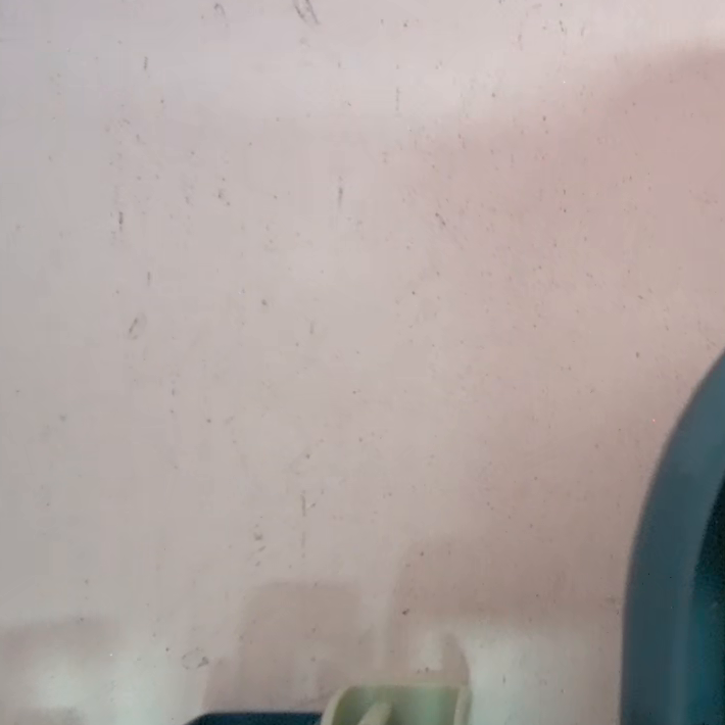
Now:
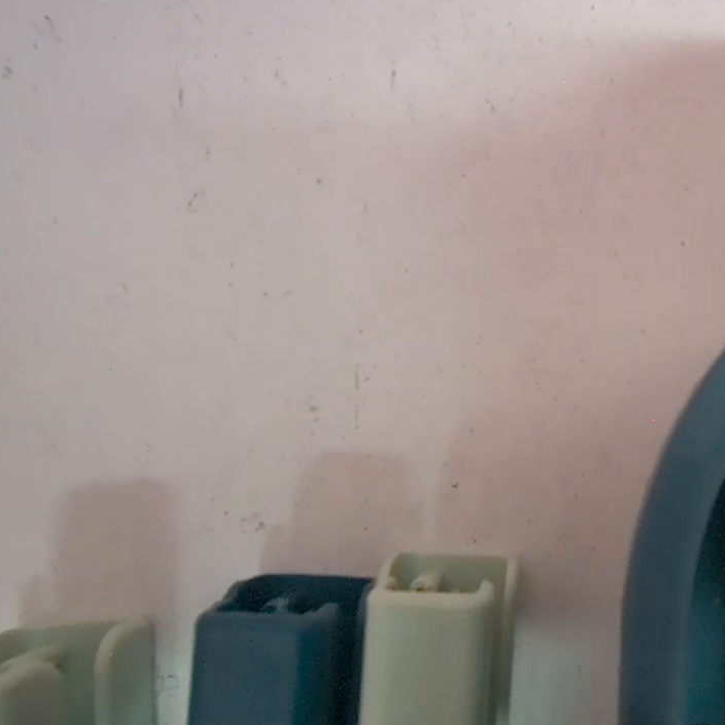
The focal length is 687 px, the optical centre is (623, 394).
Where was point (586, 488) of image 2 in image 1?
[542, 611]
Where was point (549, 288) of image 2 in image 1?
[502, 406]
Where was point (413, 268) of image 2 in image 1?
[361, 389]
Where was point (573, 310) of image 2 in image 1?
[527, 429]
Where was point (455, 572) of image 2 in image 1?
[402, 710]
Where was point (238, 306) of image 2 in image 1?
[180, 435]
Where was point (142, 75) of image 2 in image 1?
[80, 198]
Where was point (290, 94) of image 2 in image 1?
[234, 214]
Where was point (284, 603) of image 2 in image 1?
out of view
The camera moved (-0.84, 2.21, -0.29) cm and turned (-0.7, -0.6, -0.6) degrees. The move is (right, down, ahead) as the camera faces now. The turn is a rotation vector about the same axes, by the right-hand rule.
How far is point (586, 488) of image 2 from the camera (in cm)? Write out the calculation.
Same point in image 1: (542, 611)
Lens distortion: small, but non-square pixels can throw off triangulation
Estimated depth ≈ 15.0 cm
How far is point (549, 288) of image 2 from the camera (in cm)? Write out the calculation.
Same point in image 1: (502, 406)
Lens distortion: small
Without the rotation = (502, 406) rotated by (0.7, 0.6, 0.6) degrees = (509, 396)
Parallax in y = 396 - 288 = 108 px
Pixels from centre = 396 - 394 = 2 px
Depth = (focal length × move down - pixels from centre × move ahead) / parallax = (687 × 2.21 - 2 × (-0.29)) / 108 = (1518.27 - (-0.58)) / 108 = 1518.85 / 108 = 14.1 cm
